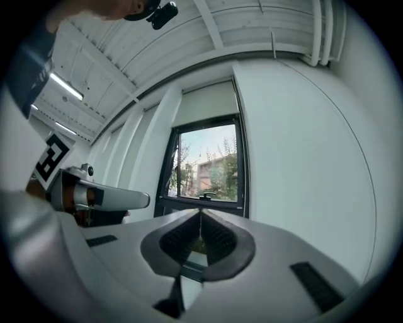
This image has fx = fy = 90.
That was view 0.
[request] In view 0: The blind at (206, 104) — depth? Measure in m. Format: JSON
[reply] {"result_m": 0.962}
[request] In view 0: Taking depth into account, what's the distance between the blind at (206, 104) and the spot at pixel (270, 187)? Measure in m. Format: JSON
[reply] {"result_m": 1.013}
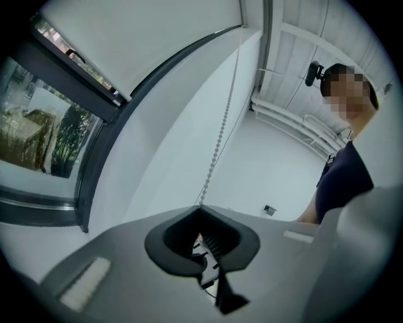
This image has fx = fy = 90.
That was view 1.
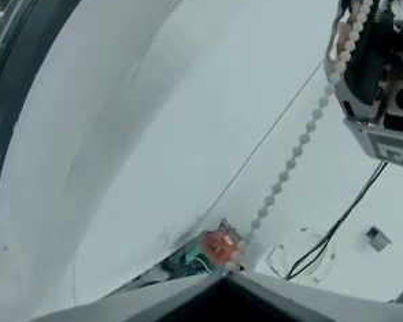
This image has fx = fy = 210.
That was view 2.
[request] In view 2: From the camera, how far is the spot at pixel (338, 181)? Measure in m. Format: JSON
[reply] {"result_m": 1.391}
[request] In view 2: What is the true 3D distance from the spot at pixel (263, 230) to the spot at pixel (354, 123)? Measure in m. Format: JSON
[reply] {"result_m": 1.610}
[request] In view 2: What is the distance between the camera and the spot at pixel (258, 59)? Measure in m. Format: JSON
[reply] {"result_m": 0.410}
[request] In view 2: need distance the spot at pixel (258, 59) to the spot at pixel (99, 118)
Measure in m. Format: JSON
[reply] {"result_m": 0.340}
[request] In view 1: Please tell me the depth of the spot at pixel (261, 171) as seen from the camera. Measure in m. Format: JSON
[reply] {"result_m": 1.490}
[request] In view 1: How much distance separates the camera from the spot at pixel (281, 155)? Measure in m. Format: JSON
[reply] {"result_m": 1.456}
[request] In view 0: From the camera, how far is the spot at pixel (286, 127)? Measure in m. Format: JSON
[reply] {"result_m": 0.359}
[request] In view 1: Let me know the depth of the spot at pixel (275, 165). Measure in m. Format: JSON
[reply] {"result_m": 1.451}
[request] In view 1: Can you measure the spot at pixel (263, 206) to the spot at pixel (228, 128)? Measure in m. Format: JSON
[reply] {"result_m": 1.491}
